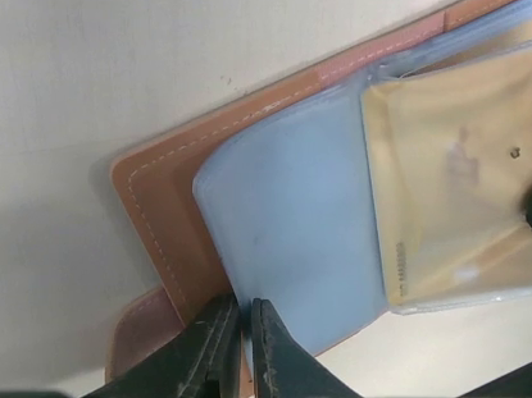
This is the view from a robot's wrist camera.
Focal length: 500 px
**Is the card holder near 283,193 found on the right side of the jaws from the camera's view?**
yep

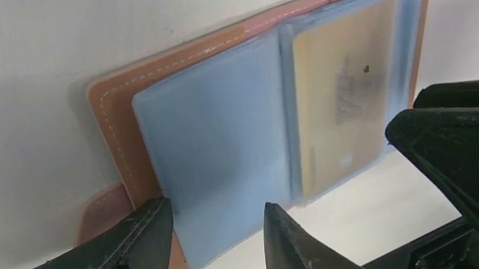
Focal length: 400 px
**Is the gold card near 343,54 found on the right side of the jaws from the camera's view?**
yep

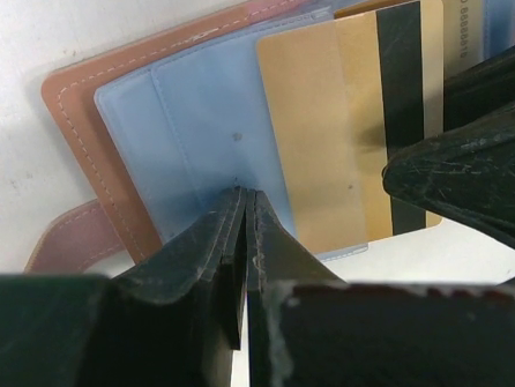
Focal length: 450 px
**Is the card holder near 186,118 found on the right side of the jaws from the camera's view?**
nope

